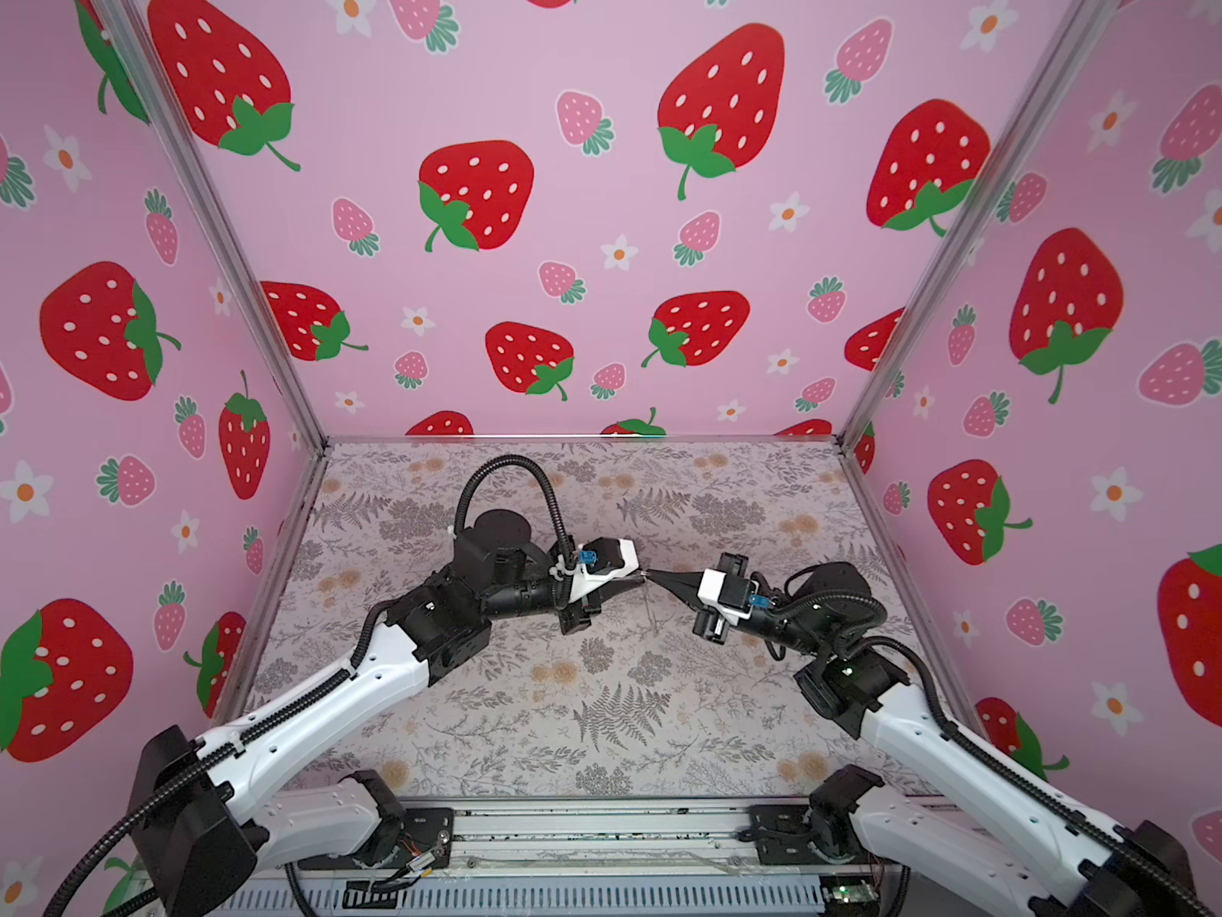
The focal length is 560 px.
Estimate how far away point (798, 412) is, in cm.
123.4
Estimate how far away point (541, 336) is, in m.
1.089
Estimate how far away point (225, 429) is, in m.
0.947
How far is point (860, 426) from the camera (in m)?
1.234
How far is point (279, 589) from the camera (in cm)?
102.3
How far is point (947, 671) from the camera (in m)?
0.958
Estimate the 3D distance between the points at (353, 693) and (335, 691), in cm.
1.4
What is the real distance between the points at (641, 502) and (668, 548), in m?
0.121
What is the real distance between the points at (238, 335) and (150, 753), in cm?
81.3
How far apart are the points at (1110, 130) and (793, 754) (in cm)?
90.7
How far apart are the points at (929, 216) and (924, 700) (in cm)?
79.3
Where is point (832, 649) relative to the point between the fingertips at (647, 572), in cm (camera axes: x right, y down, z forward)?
17.1, 6.4, -9.4
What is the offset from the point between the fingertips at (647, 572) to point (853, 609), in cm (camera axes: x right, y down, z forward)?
17.8, 1.8, -12.2
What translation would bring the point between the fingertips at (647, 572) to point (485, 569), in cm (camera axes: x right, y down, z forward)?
-17.5, -2.1, -13.0
